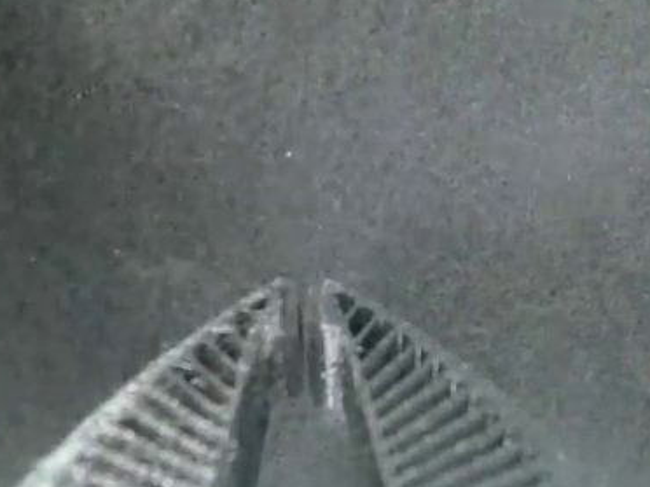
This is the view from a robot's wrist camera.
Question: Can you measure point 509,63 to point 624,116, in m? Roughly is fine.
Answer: Approximately 0.03 metres

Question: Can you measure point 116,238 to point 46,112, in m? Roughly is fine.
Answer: Approximately 0.03 metres

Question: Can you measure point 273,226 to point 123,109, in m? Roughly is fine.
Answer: Approximately 0.04 metres

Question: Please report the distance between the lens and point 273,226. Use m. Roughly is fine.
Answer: Approximately 0.16 metres

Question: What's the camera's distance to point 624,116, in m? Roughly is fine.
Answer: Approximately 0.17 metres

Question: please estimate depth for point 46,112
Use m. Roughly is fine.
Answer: Approximately 0.15 metres

